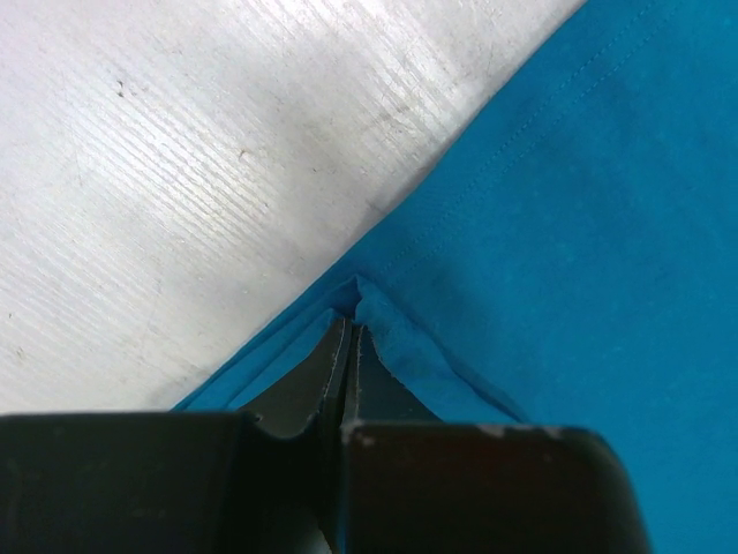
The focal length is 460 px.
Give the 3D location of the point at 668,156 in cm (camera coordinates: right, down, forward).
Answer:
(10.3, -4.3, 15.3)

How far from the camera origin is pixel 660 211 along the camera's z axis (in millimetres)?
161

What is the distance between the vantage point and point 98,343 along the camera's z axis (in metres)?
0.165

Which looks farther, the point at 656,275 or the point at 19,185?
the point at 656,275

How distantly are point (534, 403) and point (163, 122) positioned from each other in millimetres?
176

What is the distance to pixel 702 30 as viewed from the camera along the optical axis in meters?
0.137

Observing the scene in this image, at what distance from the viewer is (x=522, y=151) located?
148 millimetres

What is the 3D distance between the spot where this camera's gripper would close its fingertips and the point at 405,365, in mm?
38

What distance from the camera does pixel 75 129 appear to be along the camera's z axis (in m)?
0.135

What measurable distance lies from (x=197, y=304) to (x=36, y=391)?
7.5cm

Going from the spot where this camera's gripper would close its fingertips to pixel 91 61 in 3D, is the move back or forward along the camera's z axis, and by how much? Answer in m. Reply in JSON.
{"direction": "back", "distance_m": 0.021}

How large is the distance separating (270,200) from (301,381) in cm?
7.5

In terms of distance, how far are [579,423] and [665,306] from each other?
0.062 metres

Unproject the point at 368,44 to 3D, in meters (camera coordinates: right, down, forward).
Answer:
(0.001, -0.070, 0.132)

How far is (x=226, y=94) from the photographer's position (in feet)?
0.441

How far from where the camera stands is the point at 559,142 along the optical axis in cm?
14.8

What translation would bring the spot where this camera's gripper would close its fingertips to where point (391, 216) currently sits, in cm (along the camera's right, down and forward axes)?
(1.3, -3.9, 0.3)

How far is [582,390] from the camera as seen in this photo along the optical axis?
192 mm

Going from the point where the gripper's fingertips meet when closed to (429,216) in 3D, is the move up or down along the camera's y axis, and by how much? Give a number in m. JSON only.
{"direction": "up", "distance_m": 0.039}

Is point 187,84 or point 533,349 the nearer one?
point 187,84

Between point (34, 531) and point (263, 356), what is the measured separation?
14.3cm

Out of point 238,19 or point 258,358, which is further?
point 258,358

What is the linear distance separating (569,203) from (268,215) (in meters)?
0.103

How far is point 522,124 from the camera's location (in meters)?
0.144

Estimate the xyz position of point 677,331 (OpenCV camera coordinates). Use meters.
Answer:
(0.127, 0.020, 0.183)
